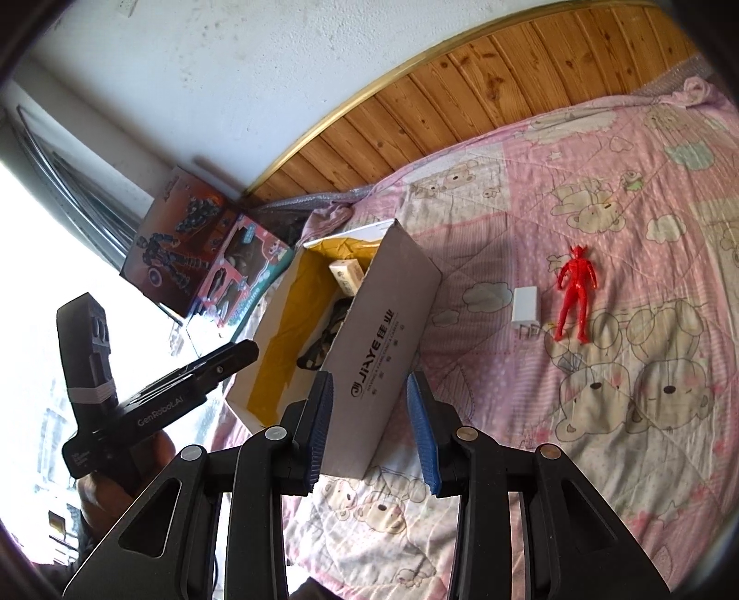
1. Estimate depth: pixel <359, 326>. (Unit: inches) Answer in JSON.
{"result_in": 11.7}
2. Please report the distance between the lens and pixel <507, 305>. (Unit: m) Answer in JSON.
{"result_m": 0.305}
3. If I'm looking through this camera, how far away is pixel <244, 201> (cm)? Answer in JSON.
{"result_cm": 89.5}
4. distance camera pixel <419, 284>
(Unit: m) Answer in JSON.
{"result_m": 0.362}
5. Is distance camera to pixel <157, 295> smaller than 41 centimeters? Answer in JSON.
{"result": false}
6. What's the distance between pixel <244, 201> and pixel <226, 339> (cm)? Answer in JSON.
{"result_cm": 49.3}
